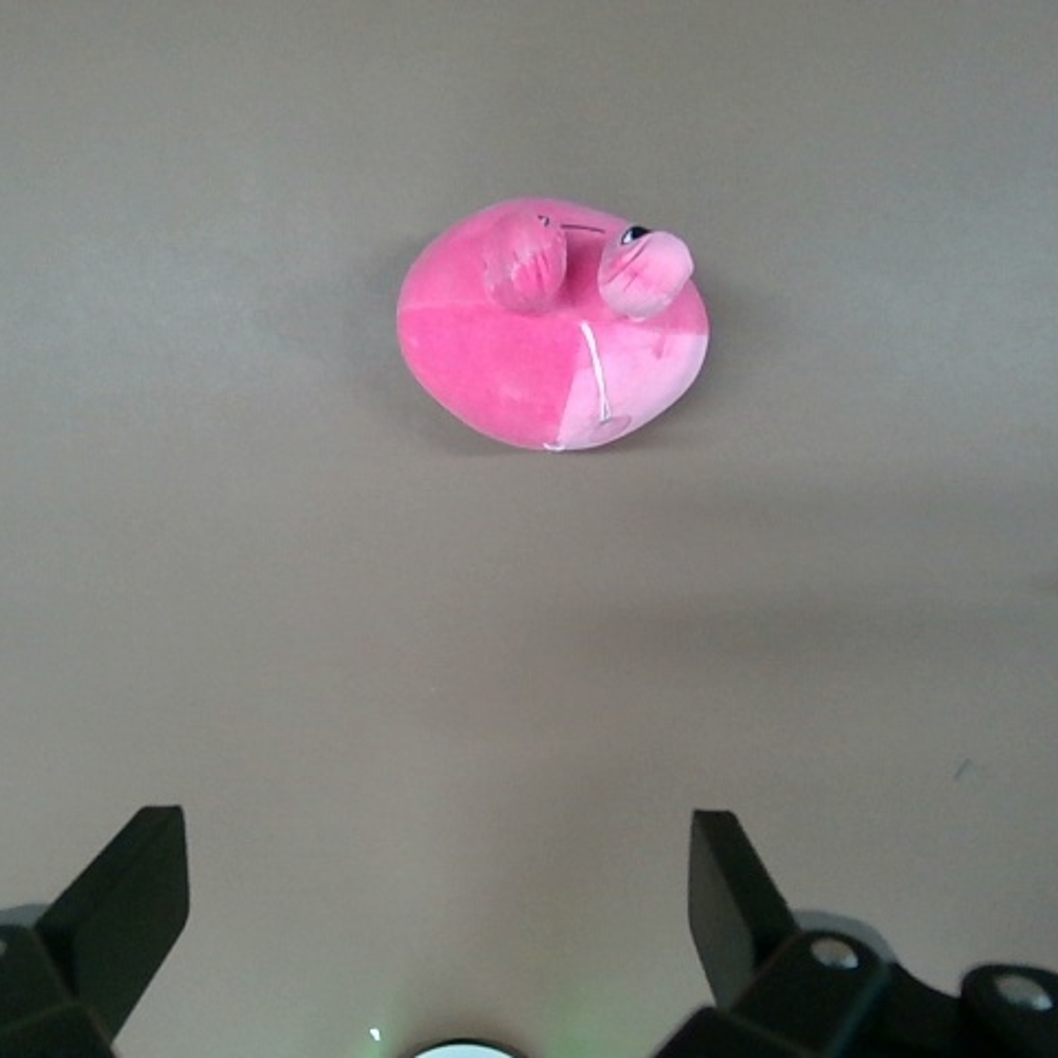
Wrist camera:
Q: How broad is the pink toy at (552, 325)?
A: Approx. 186 mm
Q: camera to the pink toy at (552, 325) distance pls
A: Approx. 469 mm
